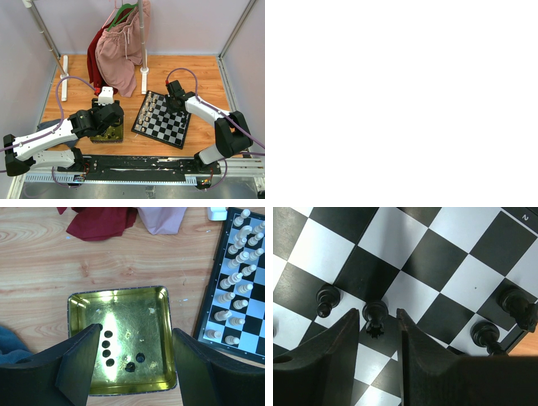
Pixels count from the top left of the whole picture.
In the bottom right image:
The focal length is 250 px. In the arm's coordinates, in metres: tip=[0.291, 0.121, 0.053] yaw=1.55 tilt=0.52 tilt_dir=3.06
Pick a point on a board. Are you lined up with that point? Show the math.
Board: at (318, 249)
Going straight down, the gripper lands at: (377, 307)
Gap right in the image ≈ -0.037 m
Gap up in the image ≈ 0.036 m
Image right, in the arm's axes = (cos(yaw), sin(yaw)) = (cos(1.55), sin(1.55)) = (0.021, 1.000)
Image up, in the arm's axes = (-sin(yaw), cos(yaw)) = (-1.000, 0.021)
Move = gap right × image right + gap up × image up = -0.037 × (0.021, 1.000) + 0.036 × (-1.000, 0.021) = (-0.037, -0.036) m
Target = tip + move = (0.291, 0.121) + (-0.037, -0.036) = (0.254, 0.085) m
Length of the move = √((-0.037)² + (-0.036)²) = 0.052 m
Lined up (within 0.02 m)? 0.052 ≥ 0.02, so no
